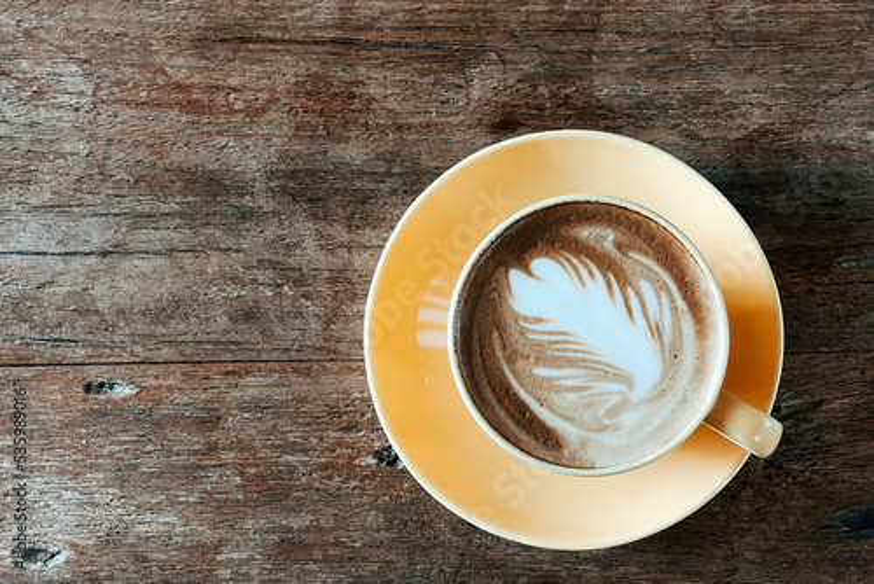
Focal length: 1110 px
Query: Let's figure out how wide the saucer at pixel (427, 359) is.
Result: about 5.9 inches
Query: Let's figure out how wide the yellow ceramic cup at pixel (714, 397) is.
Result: about 3.5 inches
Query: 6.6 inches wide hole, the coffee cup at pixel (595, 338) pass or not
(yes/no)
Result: yes
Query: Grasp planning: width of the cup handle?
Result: about 0.5 inches
